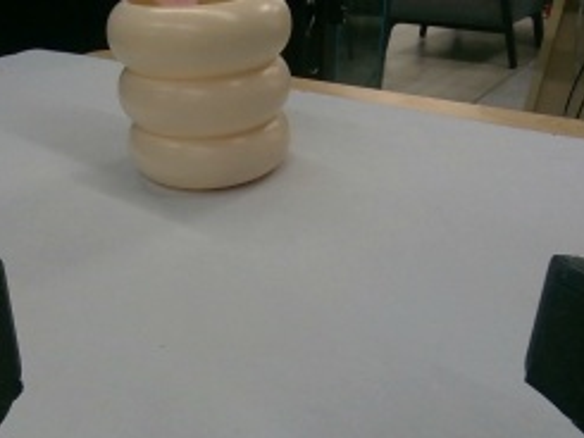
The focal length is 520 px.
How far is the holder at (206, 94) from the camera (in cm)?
29.6
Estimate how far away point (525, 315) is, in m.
0.20
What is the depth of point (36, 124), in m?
0.42
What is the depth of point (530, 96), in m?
1.36
